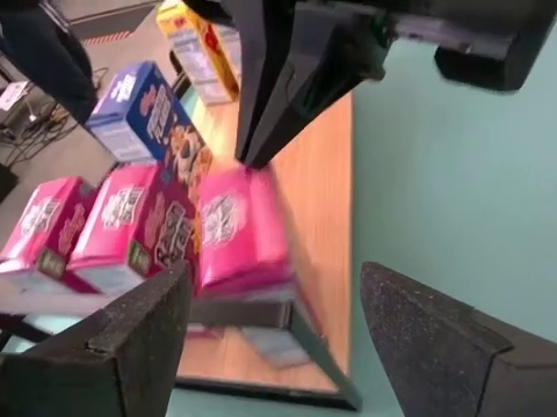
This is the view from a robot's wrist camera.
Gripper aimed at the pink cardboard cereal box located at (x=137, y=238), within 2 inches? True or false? false
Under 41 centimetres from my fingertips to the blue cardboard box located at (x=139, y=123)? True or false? true
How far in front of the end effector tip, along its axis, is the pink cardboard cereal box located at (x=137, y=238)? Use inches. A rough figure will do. Estimated 4 inches.
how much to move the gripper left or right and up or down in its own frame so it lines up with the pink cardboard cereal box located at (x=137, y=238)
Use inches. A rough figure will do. You'd move 3 inches to the left and 1 inch down.
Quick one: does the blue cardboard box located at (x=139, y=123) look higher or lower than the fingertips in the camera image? In the camera image, the blue cardboard box located at (x=139, y=123) appears higher than the fingertips.
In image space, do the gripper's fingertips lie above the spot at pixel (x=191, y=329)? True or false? True.
